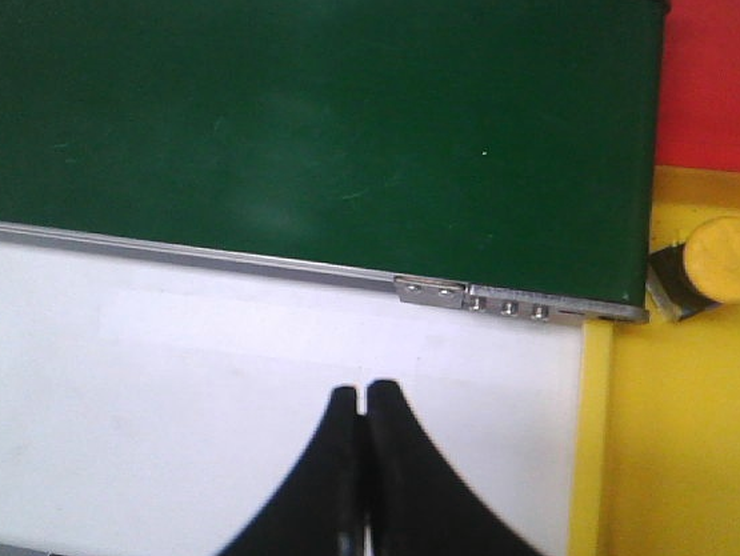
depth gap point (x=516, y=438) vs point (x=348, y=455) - 0.265 m.
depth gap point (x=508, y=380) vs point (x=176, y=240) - 0.047 m.
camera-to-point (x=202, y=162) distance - 0.317 m.
